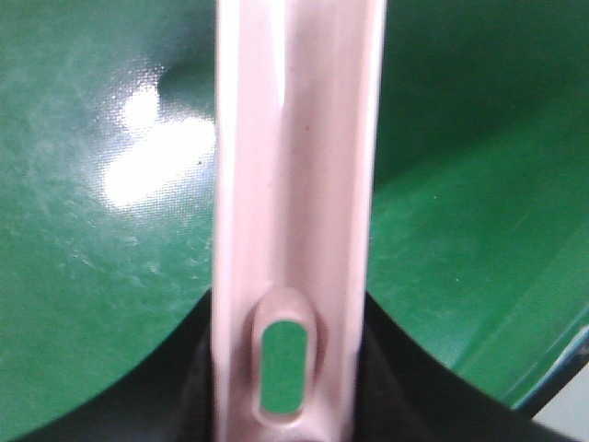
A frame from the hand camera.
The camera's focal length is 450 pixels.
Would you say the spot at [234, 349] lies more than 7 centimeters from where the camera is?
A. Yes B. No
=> A
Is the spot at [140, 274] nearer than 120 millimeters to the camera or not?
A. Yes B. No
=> B
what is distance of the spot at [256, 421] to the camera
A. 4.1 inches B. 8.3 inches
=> A
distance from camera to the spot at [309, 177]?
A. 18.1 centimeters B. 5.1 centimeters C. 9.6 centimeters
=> C
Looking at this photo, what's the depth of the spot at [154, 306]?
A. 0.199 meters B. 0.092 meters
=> A
